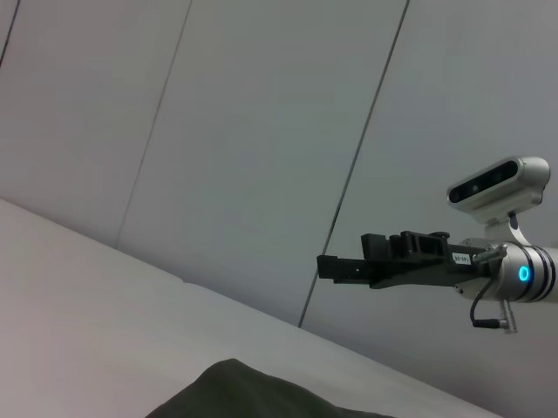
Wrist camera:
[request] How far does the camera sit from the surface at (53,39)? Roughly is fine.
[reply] approx. 110 centimetres
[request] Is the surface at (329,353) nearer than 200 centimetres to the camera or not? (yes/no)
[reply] yes
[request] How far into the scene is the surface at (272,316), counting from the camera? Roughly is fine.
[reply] approx. 85 centimetres
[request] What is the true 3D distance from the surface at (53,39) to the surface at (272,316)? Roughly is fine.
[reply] approx. 73 centimetres
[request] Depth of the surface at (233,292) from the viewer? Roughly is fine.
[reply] approx. 94 centimetres
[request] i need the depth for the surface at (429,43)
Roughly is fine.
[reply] approx. 85 centimetres
